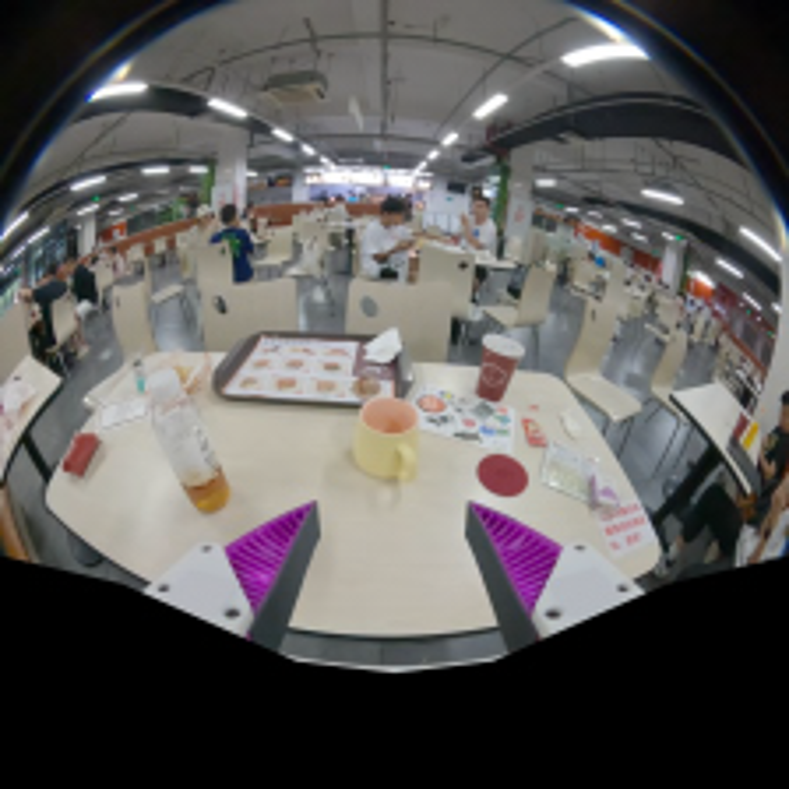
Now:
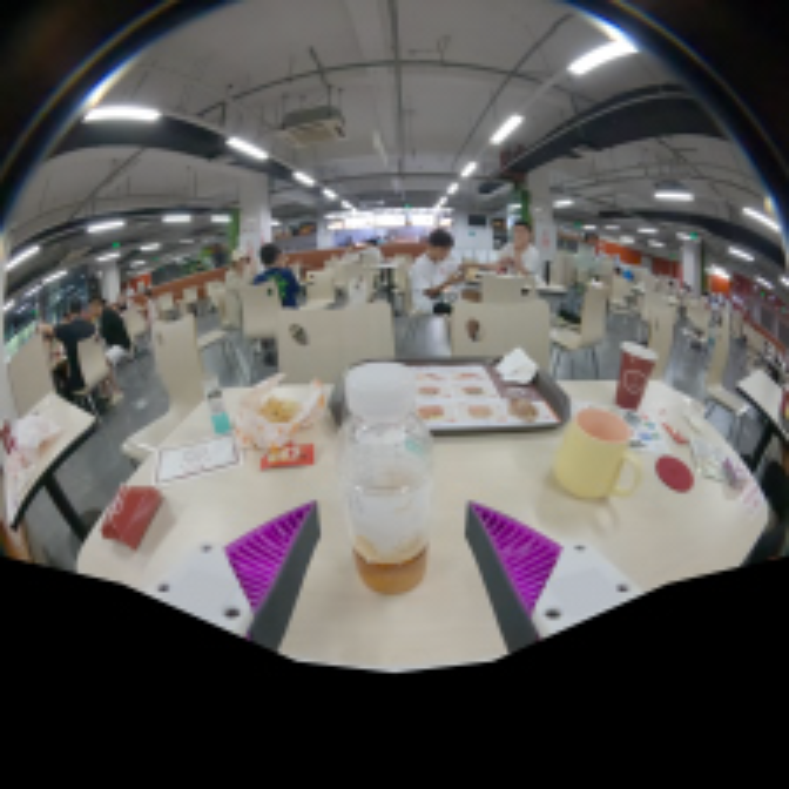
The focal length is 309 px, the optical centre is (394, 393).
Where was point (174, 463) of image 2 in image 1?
[110, 415]
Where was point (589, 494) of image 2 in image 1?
[375, 473]
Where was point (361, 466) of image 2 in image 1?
[155, 425]
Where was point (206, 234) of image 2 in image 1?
[183, 183]
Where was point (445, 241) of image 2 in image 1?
[400, 208]
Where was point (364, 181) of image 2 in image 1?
[345, 139]
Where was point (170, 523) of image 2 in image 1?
[103, 458]
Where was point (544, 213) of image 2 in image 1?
[523, 189]
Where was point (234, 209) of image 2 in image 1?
[212, 161]
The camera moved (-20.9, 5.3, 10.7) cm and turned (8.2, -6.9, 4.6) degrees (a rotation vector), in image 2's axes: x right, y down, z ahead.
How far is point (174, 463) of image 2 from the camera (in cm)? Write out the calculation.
Match in image 1: (110, 415)
Lens distortion: too large to triangulate
Depth ≈ 41.3 cm
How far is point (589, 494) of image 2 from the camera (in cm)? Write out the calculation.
Match in image 1: (375, 473)
Lens distortion: too large to triangulate
Depth ≈ 31.3 cm
